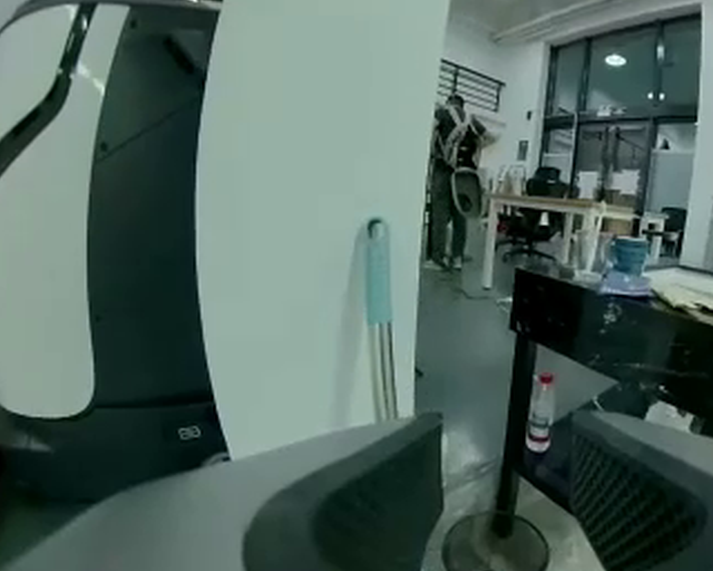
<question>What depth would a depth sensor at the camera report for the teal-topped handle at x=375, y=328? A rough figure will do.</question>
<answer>1 ft</answer>
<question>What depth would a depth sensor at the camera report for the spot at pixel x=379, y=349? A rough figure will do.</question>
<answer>1 ft</answer>
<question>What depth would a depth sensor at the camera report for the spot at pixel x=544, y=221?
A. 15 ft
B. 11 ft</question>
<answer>B</answer>
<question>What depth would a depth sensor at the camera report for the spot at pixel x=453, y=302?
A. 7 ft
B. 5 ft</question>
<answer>A</answer>
